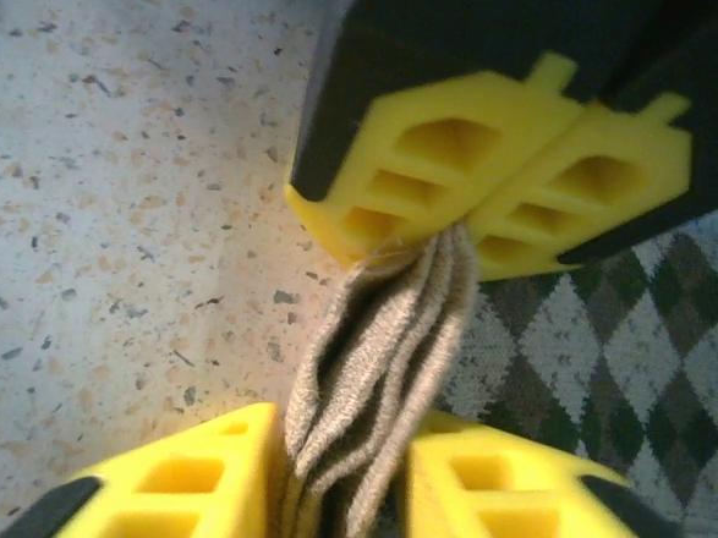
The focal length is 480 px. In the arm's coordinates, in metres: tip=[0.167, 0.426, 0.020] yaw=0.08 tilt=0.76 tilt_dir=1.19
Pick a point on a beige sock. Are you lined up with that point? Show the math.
Beige sock: pixel (371, 373)
Going straight down, the gripper lands at: (335, 427)
Gap right in the picture ~ 0.000 m
Gap up in the picture ~ 0.011 m
Picture right, in the arm's axes = (cos(yaw), sin(yaw)) = (cos(0.08), sin(0.08)) = (0.997, 0.080)
Picture up, in the arm's axes = (-sin(yaw), cos(yaw)) = (-0.080, 0.997)
Move = gap right * picture right + gap up * picture up = 0.000 * (0.997, 0.080) + 0.011 * (-0.080, 0.997) = (-0.001, 0.011) m
New position = tip + move = (0.167, 0.426) + (-0.001, 0.011) = (0.166, 0.437) m
Length of the move = sqrt((-0.001)**2 + 0.011**2) = 0.011 m
Lined up (within 0.02 m)? 0.011 < 0.02, so yes
